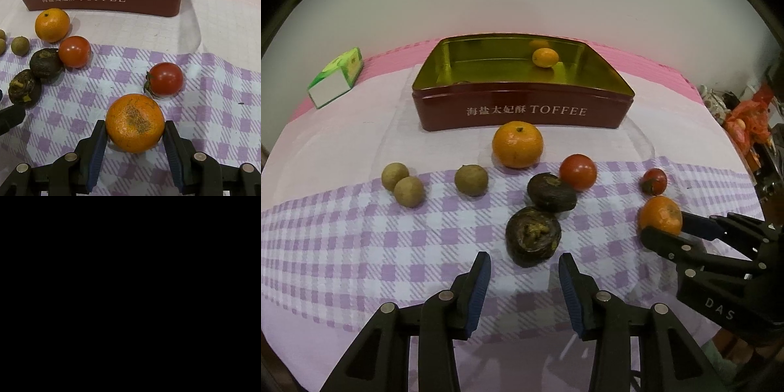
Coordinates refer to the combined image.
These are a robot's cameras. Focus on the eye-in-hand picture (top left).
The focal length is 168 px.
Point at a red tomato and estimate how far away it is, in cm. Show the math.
Position in the image: (166, 78)
Edge pixels: (145, 79), (183, 80)
Span in the image = sqrt((183 - 145)^2 + (80 - 79)^2) = 38 px
Real span: about 3.0 cm
Distance = focal length * real span / span in the image = 168 * 3.0 / 38 = 13.3 cm
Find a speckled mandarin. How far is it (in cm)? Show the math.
Position in the image: (135, 123)
Edge pixels: (118, 98), (151, 148)
Span in the image = sqrt((151 - 118)^2 + (148 - 98)^2) = 60 px
Real span: about 4.0 cm
Distance = focal length * real span / span in the image = 168 * 4.0 / 60 = 11.2 cm
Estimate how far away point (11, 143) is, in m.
0.130
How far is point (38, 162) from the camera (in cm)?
12.3
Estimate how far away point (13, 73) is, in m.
0.165
